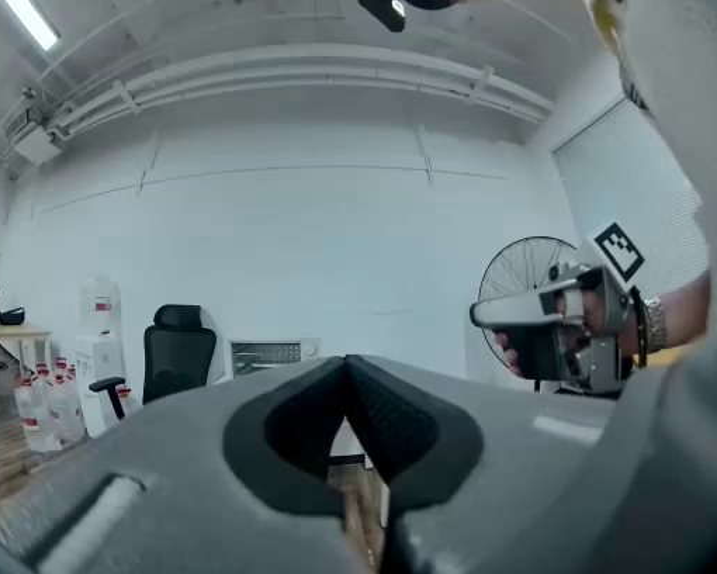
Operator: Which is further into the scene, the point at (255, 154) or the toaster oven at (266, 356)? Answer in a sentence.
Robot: In terms of distance to the camera, between the point at (255, 154) and the toaster oven at (266, 356) the larger belongs to the point at (255, 154).
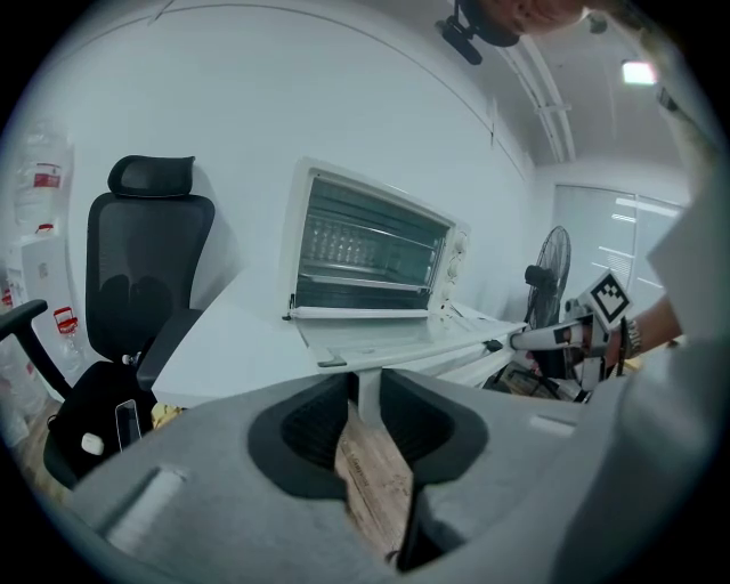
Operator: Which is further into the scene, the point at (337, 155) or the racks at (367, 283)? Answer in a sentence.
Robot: In terms of distance to the camera, between the point at (337, 155) and the racks at (367, 283) the larger belongs to the point at (337, 155).
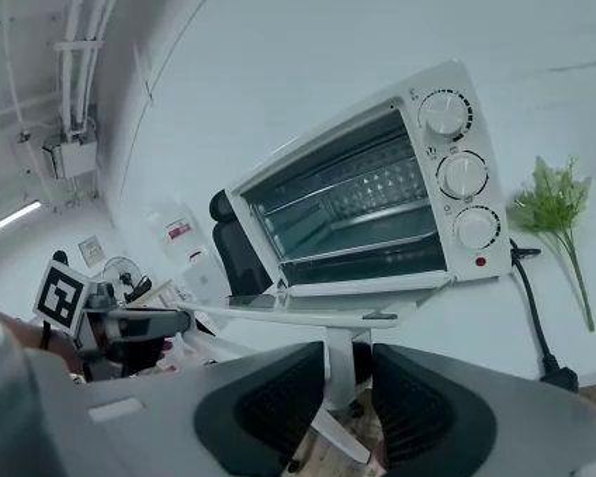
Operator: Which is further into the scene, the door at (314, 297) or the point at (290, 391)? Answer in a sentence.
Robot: In terms of distance to the camera, between the door at (314, 297) and the point at (290, 391) the larger belongs to the door at (314, 297).
